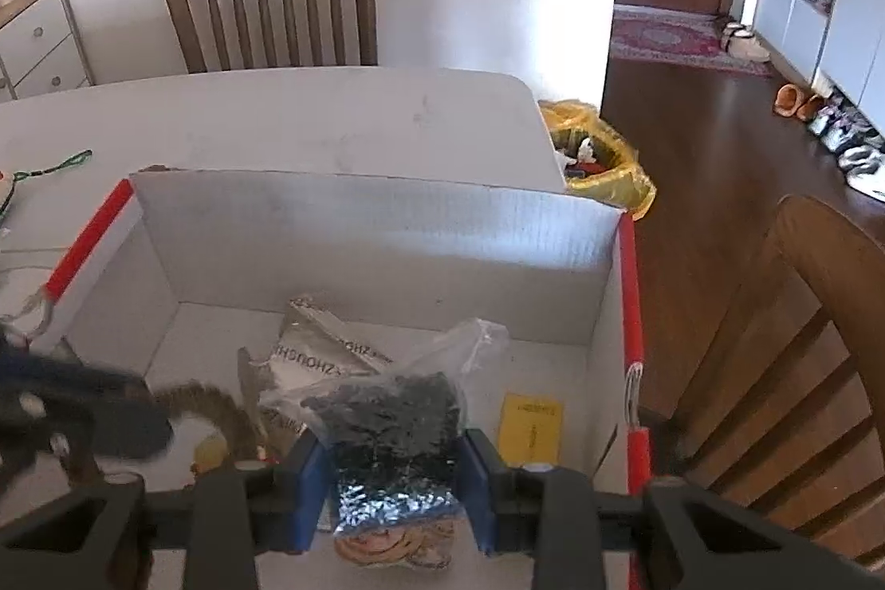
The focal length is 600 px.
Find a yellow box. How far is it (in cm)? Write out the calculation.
Position in the image: (531, 419)
Opposite edges: (499, 428), (560, 435)
Size in the image = sqrt((560 - 499)^2 + (435 - 428)^2) = 61 px
Actual size: about 3.0 cm
Distance from the camera = focal length * actual size / size in the image = 600 * 3.0 / 61 = 29.5 cm
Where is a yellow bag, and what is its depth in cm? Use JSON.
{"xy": [624, 185], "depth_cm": 119.9}
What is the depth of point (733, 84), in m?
2.120
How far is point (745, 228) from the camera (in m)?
1.522
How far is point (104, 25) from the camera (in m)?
1.218
